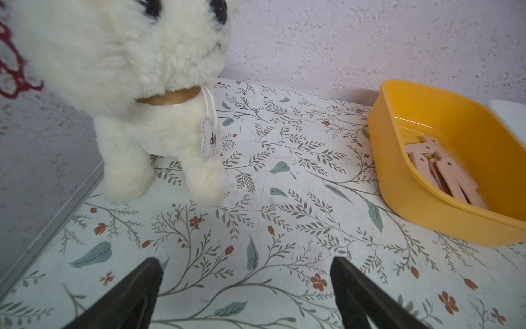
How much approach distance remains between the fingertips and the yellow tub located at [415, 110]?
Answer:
Along the tool axis, the yellow tub located at [415, 110] sits beyond the tool tip by 27.6 centimeters.
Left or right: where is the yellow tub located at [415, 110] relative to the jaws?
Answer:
Measured against the claw, the yellow tub located at [415, 110] lies right.
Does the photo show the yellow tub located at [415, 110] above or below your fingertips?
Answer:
In the photo, the yellow tub located at [415, 110] is above the fingertips.
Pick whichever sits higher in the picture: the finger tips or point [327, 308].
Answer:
The finger tips are higher in the picture.
